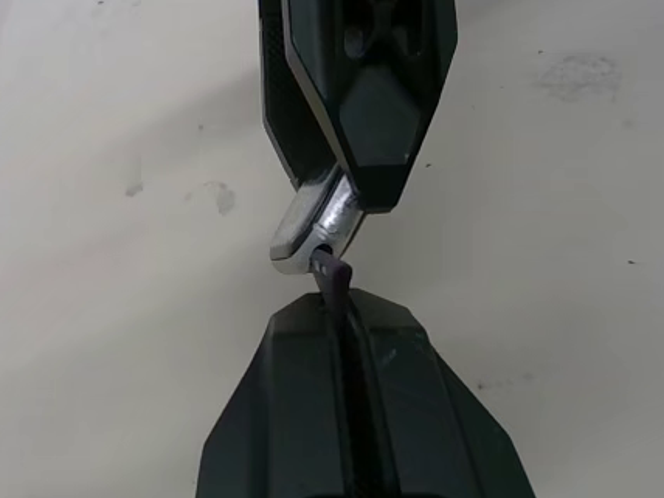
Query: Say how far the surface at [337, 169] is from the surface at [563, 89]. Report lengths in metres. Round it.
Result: 0.14
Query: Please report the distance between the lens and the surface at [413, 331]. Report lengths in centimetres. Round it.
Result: 8
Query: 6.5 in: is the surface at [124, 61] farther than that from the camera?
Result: Yep.
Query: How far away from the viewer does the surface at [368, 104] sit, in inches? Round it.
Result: 4
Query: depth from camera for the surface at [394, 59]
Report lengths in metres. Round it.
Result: 0.10
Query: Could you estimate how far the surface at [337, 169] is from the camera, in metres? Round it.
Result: 0.11
